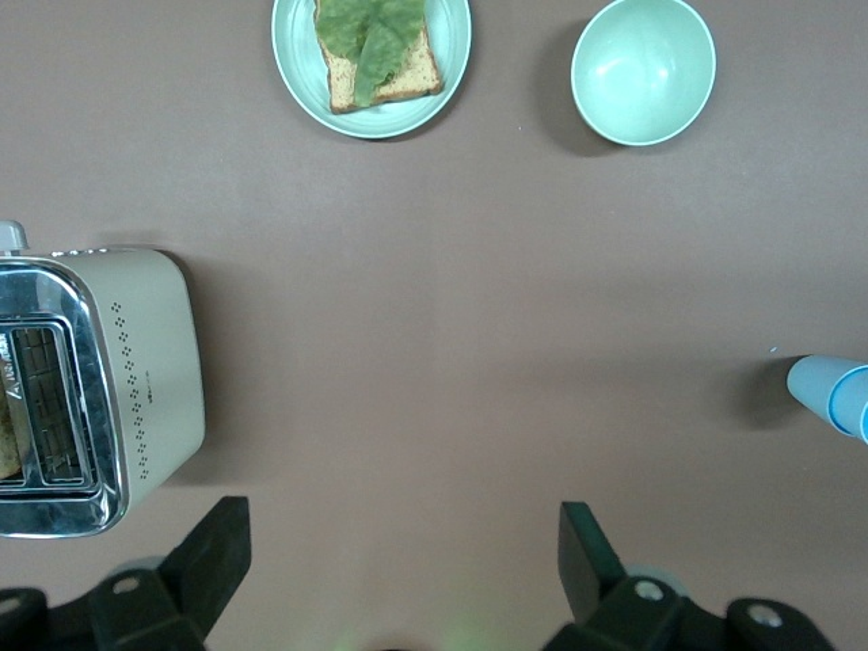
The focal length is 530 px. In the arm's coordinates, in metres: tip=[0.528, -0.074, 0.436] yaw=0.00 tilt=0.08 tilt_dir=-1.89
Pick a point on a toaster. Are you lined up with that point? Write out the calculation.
Toaster: at (101, 396)
Going straight down, the gripper lands at: (439, 322)
Offset right in the image ~ -0.281 m
Offset up in the image ~ -0.031 m
Image right, in the arm's axes = (cos(yaw), sin(yaw)) = (cos(0.00), sin(0.00)) = (1.000, 0.000)
Image up, in the arm's axes = (-sin(yaw), cos(yaw)) = (0.000, 1.000)
Move = offset right * image right + offset up * image up = -0.281 * (1.000, 0.000) + (-0.031) * (0.000, 1.000) = (-0.281, -0.031) m
New position = tip + move = (0.528, -0.074) + (-0.281, -0.031) = (0.247, -0.105) m
Distance to move = sqrt((-0.281)**2 + (-0.031)**2) = 0.283 m
Lined up (within 0.02 m)? 0.283 >= 0.02, so no
